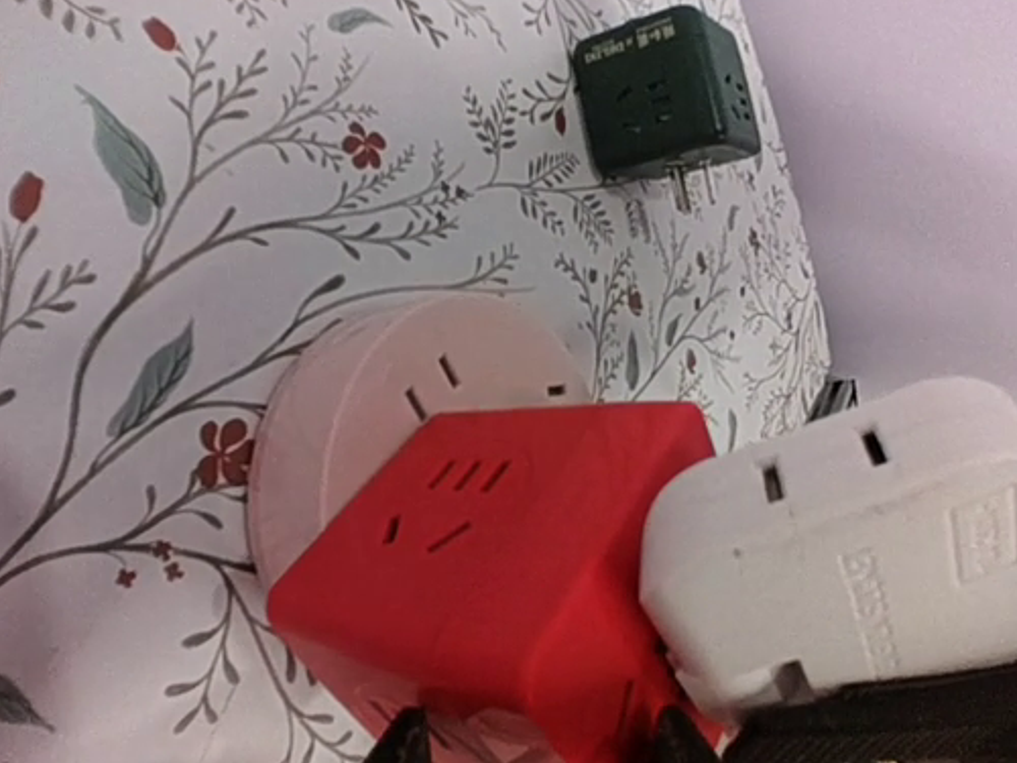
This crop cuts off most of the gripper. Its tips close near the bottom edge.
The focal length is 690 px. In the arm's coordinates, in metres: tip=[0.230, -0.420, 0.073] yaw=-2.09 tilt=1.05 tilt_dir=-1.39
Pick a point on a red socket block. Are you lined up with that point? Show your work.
Red socket block: pixel (470, 591)
Spot straight below the gripper: (540, 741)
Gap right in the image ≈ -0.010 m
Gap up in the image ≈ 0.023 m
Image right, in the arm's axes = (cos(yaw), sin(yaw)) = (cos(-2.09), sin(-2.09)) = (-0.496, -0.868)
Image up, in the arm's axes = (-sin(yaw), cos(yaw)) = (0.868, -0.496)
Move = gap right · image right + gap up · image up = -0.010 · (-0.496, -0.868) + 0.023 · (0.868, -0.496) = (0.025, -0.003) m
New position = tip + move = (0.230, -0.420) + (0.025, -0.003) = (0.255, -0.423) m
Distance to move = √(0.025² + (-0.003)²) = 0.025 m
Lined up (within 0.02 m)? 0.025 ≥ 0.02, so no
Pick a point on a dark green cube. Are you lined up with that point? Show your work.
Dark green cube: pixel (660, 78)
Spot straight below the gripper: (540, 741)
Gap right in the image ≈ 0.121 m
Gap up in the image ≈ 0.189 m
Image right, in the arm's axes = (cos(yaw), sin(yaw)) = (cos(-2.09), sin(-2.09)) = (-0.496, -0.868)
Image up, in the arm's axes = (-sin(yaw), cos(yaw)) = (0.868, -0.496)
Move = gap right · image right + gap up · image up = 0.121 · (-0.496, -0.868) + 0.189 · (0.868, -0.496) = (0.104, -0.199) m
New position = tip + move = (0.230, -0.420) + (0.104, -0.199) = (0.334, -0.619) m
Distance to move = √(0.104² + (-0.199)²) = 0.225 m
Lined up (within 0.02 m)? 0.225 ≥ 0.02, so no
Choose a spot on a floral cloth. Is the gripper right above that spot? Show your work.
Floral cloth: pixel (200, 133)
Spot straight below the gripper: (540, 741)
Gap right in the image ≈ -0.026 m
Gap up in the image ≈ 0.113 m
Image right, in the arm's axes = (cos(yaw), sin(yaw)) = (cos(-2.09), sin(-2.09)) = (-0.496, -0.868)
Image up, in the arm's axes = (-sin(yaw), cos(yaw)) = (0.868, -0.496)
Move = gap right · image right + gap up · image up = -0.026 · (-0.496, -0.868) + 0.113 · (0.868, -0.496) = (0.111, -0.033) m
New position = tip + move = (0.230, -0.420) + (0.111, -0.033) = (0.341, -0.453) m
Distance to move = √(0.111² + (-0.033)²) = 0.116 m
Lined up (within 0.02 m)? 0.116 ≥ 0.02, so no
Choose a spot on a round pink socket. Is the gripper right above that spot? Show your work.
Round pink socket: pixel (448, 353)
Spot straight below the gripper: (540, 741)
Gap right in the image ≈ 0.026 m, ignoring height (the point only appears left of the landing spot because of the viewpoint)
Gap up in the image ≈ 0.068 m
Image right, in the arm's axes = (cos(yaw), sin(yaw)) = (cos(-2.09), sin(-2.09)) = (-0.496, -0.868)
Image up, in the arm's axes = (-sin(yaw), cos(yaw)) = (0.868, -0.496)
Move = gap right · image right + gap up · image up = 0.026 · (-0.496, -0.868) + 0.068 · (0.868, -0.496) = (0.046, -0.056) m
New position = tip + move = (0.230, -0.420) + (0.046, -0.056) = (0.276, -0.476) m
Distance to move = √(0.046² + (-0.056)²) = 0.072 m
Lined up (within 0.02 m)? 0.072 ≥ 0.02, so no
